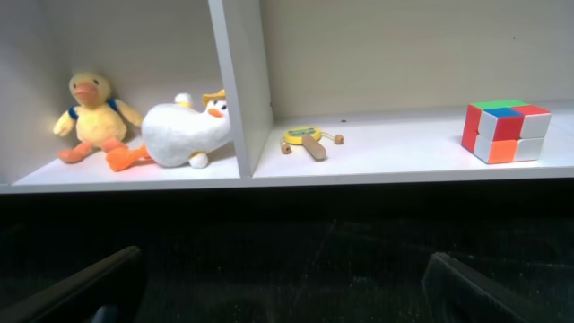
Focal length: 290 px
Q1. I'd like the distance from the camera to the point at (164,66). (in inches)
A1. 17.1

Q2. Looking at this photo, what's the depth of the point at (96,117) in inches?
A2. 16.0

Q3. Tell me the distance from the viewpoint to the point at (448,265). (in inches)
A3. 3.4

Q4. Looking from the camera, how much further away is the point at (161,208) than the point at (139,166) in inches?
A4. 3.9

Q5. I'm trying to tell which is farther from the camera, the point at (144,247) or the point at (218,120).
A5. point at (144,247)

